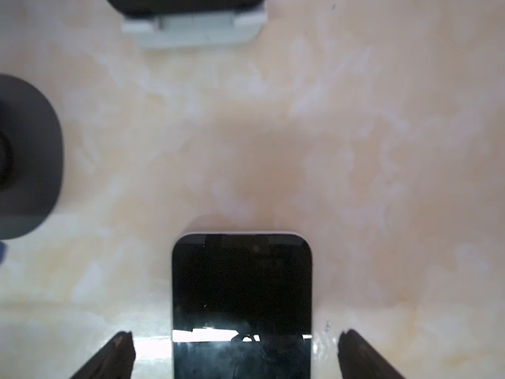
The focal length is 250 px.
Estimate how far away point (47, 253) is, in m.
0.14
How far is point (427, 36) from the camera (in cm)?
12.7
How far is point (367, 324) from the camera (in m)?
0.13
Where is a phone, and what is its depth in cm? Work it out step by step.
Position in the image: (242, 277)
Edge pixels: (172, 328), (311, 328)
Size in the image = 311 - 172 = 139 px
Physical size ≈ 6.9 cm
Depth = focal length · physical size / size in the image = 250 · 6.9 / 139 = 12.4 cm
